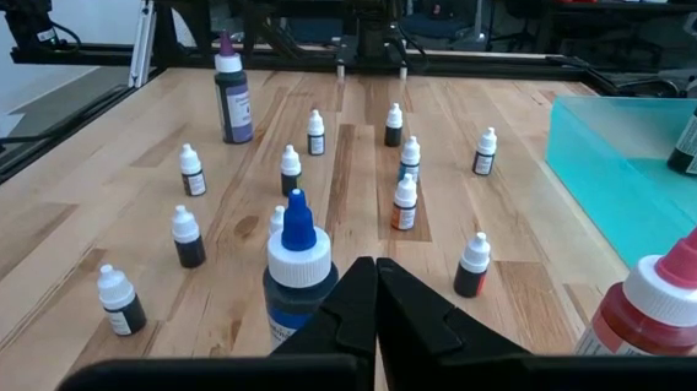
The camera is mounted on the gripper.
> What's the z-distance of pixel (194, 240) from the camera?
281 mm
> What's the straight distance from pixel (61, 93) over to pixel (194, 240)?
2686 mm
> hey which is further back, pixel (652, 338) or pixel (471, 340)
Pixel (652, 338)
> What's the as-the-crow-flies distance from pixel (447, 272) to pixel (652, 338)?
145 mm
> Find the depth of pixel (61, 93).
2339 mm
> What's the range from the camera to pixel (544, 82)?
700 mm
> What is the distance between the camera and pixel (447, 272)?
296 mm
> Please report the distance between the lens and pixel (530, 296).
278 mm
